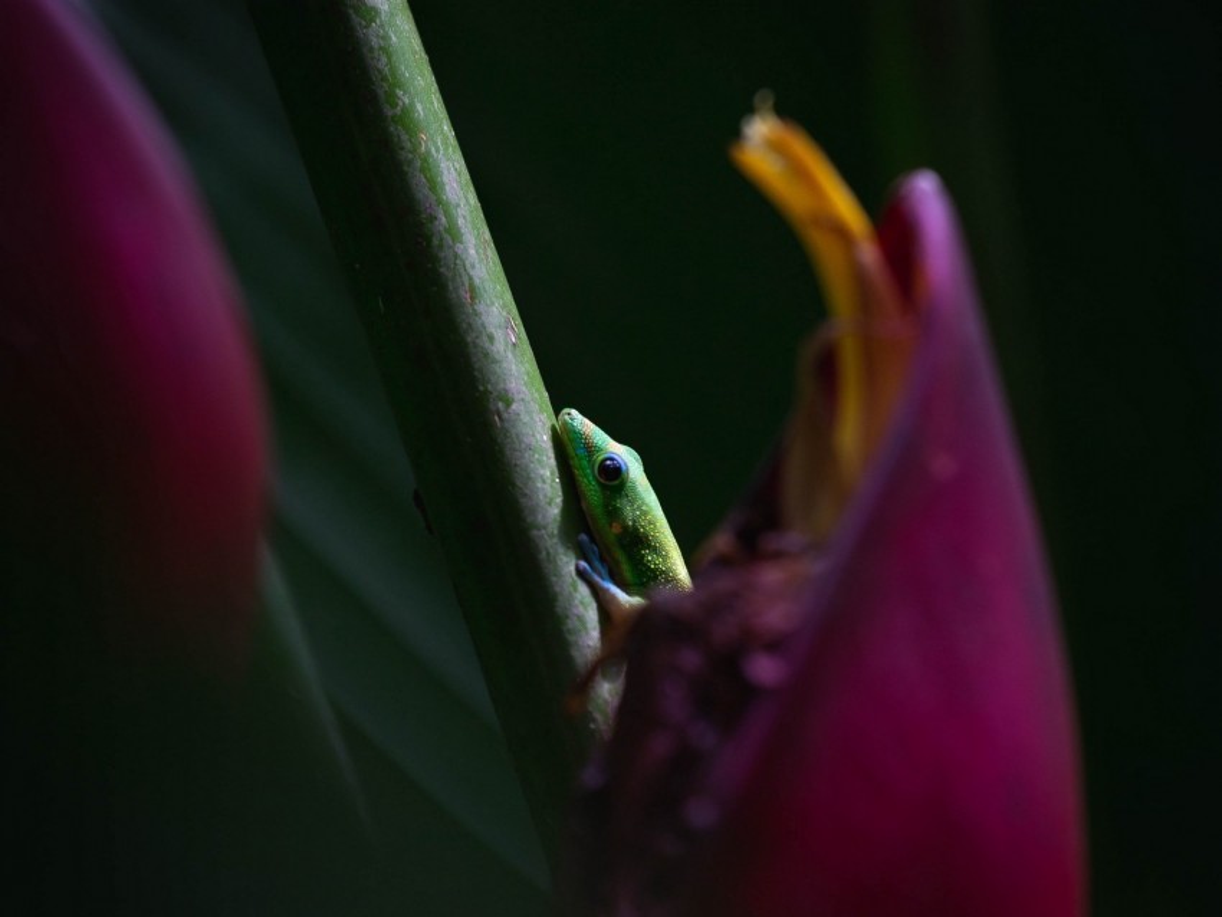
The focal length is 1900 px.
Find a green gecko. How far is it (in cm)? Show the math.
Location: (620, 523)
Endpoints: (571, 408), (643, 604)
Size in pixels = sqrt((643 - 571)**2 + (604 - 408)**2) = 209 px
Actual size ~ 2.0 cm
Depth = focal length * actual size / size in pixels = 1900 * 2.0 / 209 = 18.2 cm
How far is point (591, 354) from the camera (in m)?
0.123
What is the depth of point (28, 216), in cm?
8.9
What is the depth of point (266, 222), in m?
0.136
